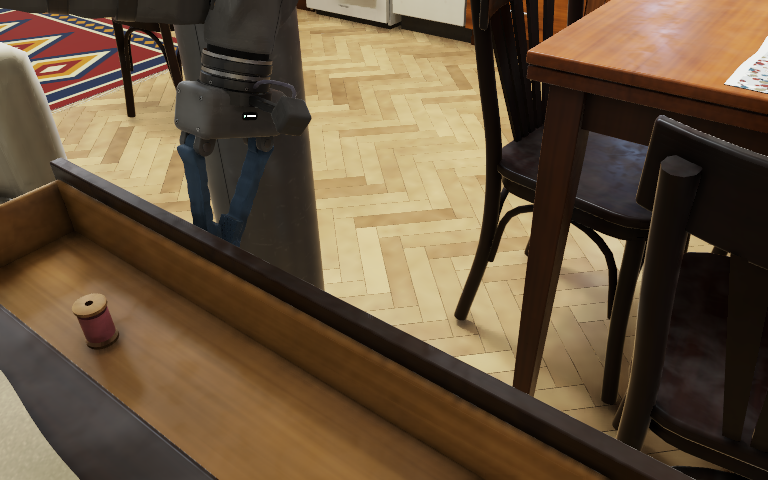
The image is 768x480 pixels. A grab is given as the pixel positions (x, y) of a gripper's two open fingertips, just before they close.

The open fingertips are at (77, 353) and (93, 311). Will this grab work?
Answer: Yes

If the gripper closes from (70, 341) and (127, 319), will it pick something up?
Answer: Yes

